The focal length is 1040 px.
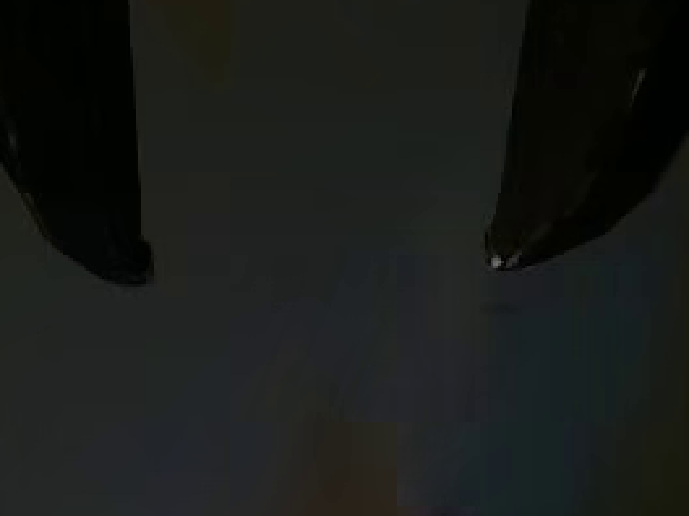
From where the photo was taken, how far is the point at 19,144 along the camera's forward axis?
79 millimetres

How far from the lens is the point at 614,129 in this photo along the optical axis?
8.7 cm

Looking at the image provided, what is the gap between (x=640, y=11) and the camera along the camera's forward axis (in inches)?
3.16

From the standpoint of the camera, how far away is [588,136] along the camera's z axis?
0.090m

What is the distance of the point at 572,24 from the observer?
0.094 meters

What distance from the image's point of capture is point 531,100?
0.343ft

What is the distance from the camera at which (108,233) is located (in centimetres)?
9.1
